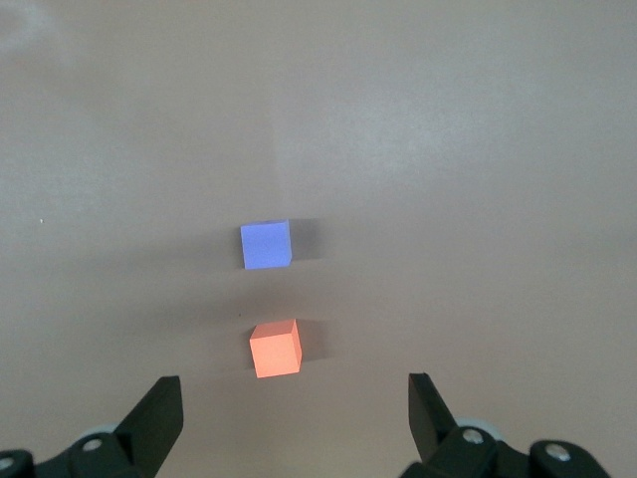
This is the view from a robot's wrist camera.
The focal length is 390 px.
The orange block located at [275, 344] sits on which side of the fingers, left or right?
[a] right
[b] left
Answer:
b
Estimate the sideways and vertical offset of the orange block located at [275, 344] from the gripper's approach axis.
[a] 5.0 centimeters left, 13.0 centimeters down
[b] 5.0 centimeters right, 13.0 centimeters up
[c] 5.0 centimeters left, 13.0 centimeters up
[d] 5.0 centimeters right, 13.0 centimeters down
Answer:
a
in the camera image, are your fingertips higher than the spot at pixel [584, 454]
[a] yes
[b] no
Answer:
a
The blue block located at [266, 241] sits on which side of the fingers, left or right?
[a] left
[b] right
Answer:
a
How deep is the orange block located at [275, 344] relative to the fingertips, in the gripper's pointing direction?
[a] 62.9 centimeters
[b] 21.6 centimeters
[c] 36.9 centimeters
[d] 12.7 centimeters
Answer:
c
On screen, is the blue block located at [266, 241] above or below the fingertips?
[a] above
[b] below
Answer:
a
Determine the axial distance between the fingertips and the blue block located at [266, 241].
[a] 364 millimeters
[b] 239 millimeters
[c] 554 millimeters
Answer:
a
